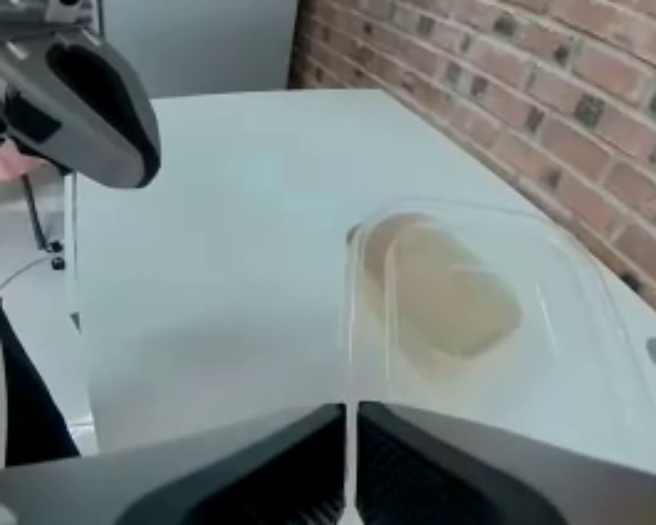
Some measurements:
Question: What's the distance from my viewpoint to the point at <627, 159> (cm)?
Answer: about 39.2 cm

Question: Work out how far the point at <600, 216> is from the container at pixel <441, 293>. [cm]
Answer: about 30.4 cm

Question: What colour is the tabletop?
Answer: White

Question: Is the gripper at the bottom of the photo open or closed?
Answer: The gripper is closed, with its fingers pinched together on a thin edge.

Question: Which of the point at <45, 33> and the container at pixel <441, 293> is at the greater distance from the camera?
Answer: the container at pixel <441, 293>

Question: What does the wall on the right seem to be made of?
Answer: The wall seems to be made of bricks.

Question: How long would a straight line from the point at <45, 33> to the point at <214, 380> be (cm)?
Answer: about 25.4 cm

